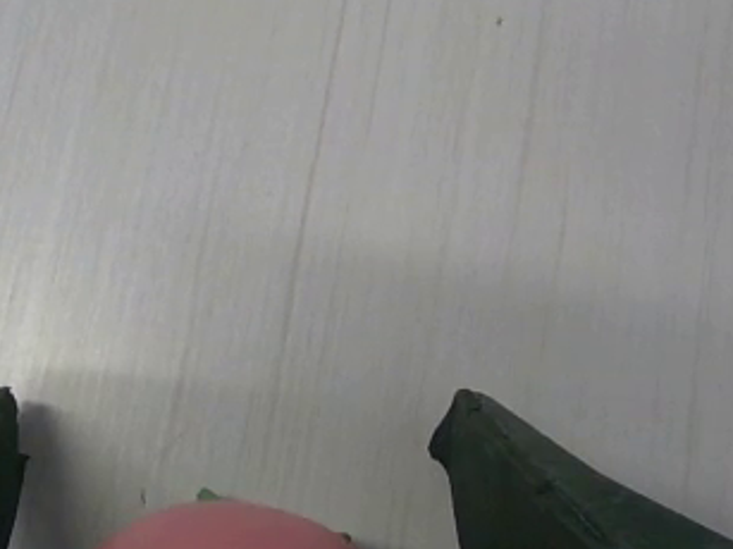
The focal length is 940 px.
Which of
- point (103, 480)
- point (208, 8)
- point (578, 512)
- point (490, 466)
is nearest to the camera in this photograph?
point (578, 512)

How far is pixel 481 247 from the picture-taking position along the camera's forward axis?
162 mm

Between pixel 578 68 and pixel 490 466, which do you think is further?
pixel 578 68

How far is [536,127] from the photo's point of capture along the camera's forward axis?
0.549ft

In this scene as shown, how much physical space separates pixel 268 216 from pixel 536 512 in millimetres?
76

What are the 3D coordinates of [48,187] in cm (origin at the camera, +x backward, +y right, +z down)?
(-15.7, -5.5, -1.5)

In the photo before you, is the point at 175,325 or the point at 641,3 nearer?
the point at 175,325

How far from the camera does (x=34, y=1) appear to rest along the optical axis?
0.541ft

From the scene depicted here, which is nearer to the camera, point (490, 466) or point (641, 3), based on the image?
point (490, 466)

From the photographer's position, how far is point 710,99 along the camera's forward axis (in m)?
0.171

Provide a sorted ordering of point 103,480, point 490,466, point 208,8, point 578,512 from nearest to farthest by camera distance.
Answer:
1. point 578,512
2. point 490,466
3. point 103,480
4. point 208,8

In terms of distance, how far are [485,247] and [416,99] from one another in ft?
0.094

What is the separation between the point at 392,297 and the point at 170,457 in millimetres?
45

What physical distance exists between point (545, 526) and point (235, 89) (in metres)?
0.097

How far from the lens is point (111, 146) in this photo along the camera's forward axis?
6.30 inches

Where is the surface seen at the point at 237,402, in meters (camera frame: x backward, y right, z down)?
(-0.152, -0.021, 0.021)

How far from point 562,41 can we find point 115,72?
0.079m

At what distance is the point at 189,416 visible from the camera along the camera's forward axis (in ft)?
0.495

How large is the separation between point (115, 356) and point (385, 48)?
2.82 inches

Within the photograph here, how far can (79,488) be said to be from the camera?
0.481 ft

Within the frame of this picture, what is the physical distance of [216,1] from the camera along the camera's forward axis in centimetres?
16.8

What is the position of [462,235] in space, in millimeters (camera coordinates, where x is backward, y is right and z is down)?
(-162, 16, -7)

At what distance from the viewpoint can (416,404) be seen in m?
0.155
